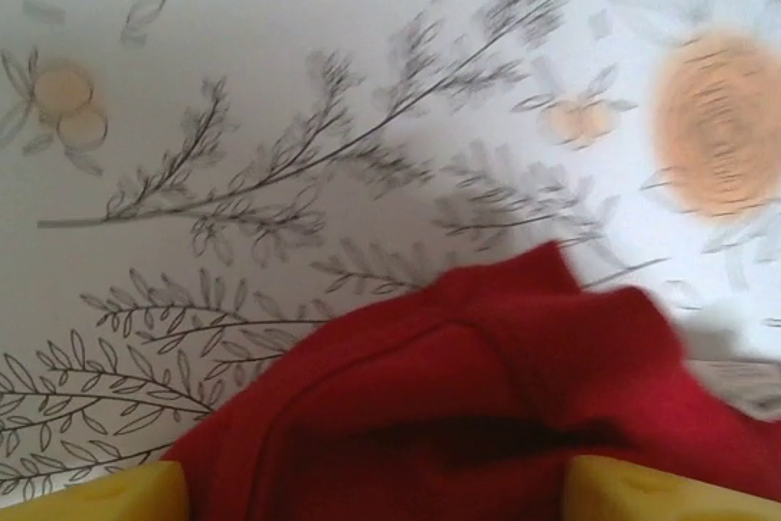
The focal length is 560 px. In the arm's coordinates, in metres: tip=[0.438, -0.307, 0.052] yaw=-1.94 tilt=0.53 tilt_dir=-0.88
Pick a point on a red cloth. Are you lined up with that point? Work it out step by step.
Red cloth: pixel (380, 479)
Spot straight below the gripper: (375, 483)
Offset right in the picture ≈ 0.001 m
Offset up in the picture ≈ 0.001 m
Picture right, in the arm's axes = (cos(yaw), sin(yaw)) = (cos(-1.94), sin(-1.94)) = (-0.361, -0.933)
Picture up, in the arm's axes = (-sin(yaw), cos(yaw)) = (0.933, -0.361)
Move = offset right * picture right + offset up * picture up = 0.001 * (-0.361, -0.933) + 0.001 * (0.933, -0.361) = (0.001, -0.001) m
New position = tip + move = (0.438, -0.307) + (0.001, -0.001) = (0.439, -0.308) m
Distance to move = sqrt(0.001^2 + (-0.001)^2) = 0.001 m
Lined up (within 0.02 m)? 0.001 < 0.02, so yes
